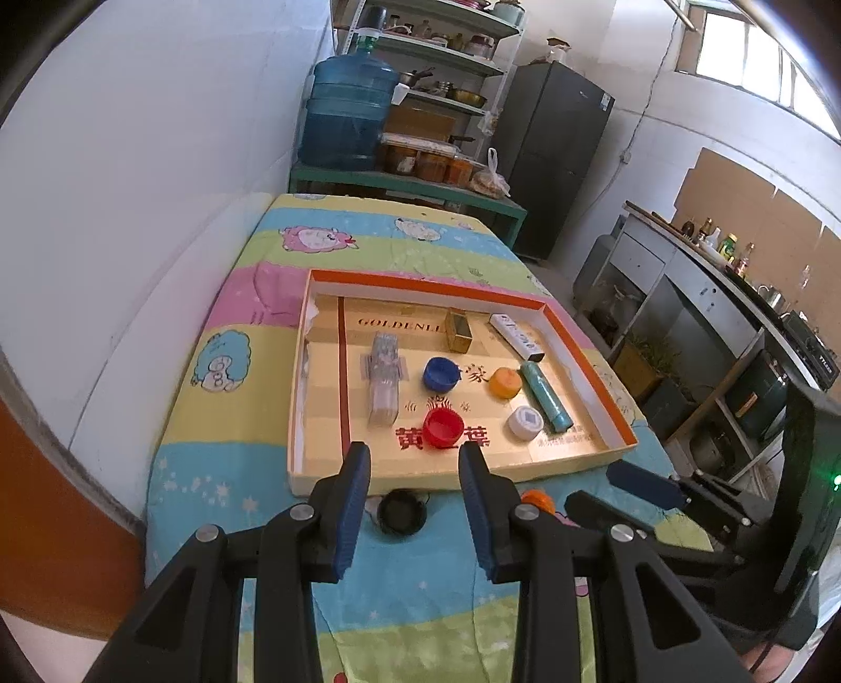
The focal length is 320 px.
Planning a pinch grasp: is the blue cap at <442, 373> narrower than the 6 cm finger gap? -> Yes
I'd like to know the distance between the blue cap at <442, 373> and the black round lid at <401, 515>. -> 13.3 cm
